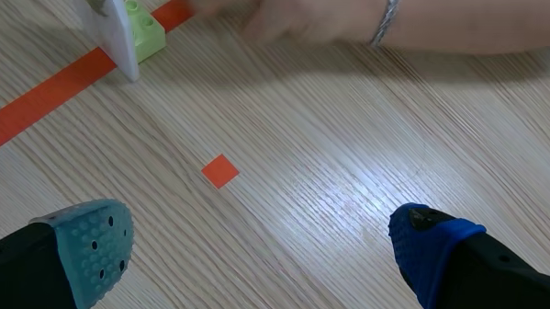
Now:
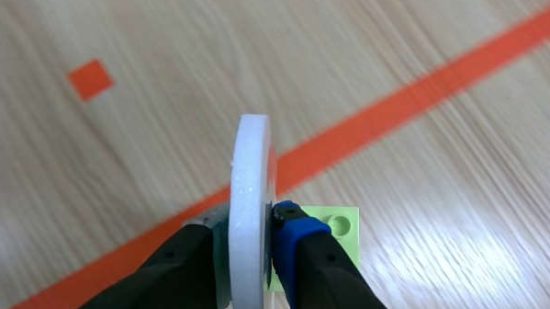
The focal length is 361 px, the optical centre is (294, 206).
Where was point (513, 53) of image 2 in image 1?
out of view
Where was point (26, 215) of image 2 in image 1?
out of view
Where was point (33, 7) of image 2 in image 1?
out of view
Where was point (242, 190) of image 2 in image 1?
out of view
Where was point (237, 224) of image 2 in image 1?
out of view
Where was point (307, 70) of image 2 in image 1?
out of view
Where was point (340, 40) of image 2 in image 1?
out of view
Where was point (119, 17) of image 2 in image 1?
out of view
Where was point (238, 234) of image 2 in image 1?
out of view
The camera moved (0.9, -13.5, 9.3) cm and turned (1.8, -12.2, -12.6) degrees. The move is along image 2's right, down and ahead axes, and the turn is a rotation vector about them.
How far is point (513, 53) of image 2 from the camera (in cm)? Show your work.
Match in image 1: out of view, so can't triangulate
Depth by eye: about 22.6 cm
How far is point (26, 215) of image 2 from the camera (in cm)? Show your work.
Match in image 1: out of view, so can't triangulate
Depth by eye: about 18.4 cm
